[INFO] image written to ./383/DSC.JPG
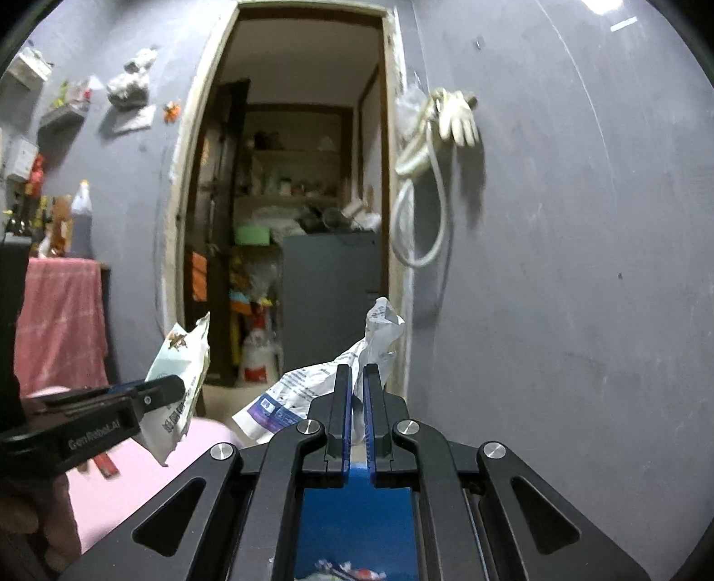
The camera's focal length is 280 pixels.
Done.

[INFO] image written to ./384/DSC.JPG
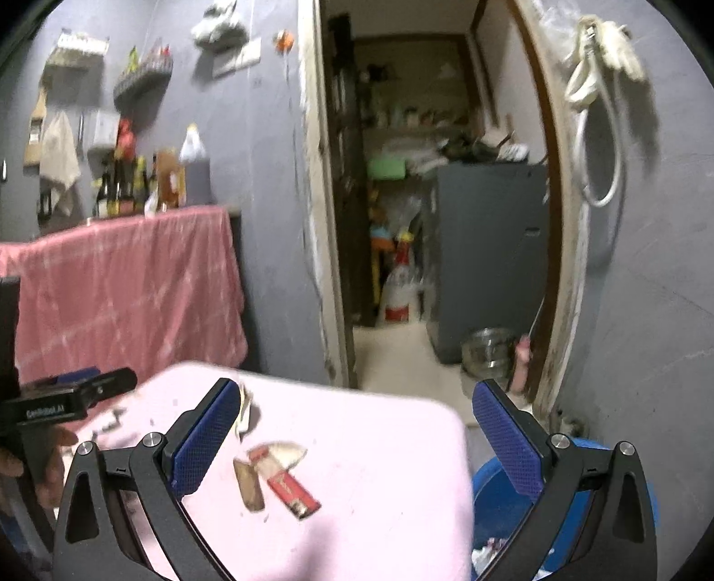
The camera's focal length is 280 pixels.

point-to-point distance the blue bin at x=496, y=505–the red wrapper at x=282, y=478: 31.5 centimetres.
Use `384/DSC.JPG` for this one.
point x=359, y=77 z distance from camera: 162.0 centimetres.
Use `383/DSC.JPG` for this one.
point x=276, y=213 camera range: 194.0 centimetres.
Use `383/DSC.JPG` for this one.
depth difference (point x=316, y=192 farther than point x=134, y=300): 140.4 centimetres.
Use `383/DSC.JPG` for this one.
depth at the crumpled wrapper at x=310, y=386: 13.6 centimetres.
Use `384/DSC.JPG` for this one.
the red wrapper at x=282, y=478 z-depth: 19.1 centimetres.
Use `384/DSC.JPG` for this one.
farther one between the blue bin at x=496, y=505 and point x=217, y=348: Point x=217, y=348.
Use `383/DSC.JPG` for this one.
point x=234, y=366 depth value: 157.3 centimetres.
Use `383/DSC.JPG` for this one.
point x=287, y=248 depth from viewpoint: 112.5 centimetres.
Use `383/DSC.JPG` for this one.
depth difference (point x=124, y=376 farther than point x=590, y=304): 29.5 centimetres.
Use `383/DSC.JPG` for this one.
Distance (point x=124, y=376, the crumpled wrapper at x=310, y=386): 91.8 centimetres.
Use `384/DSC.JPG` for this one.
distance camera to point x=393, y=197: 179.1 centimetres.
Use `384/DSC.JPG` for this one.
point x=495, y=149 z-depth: 106.9 centimetres.
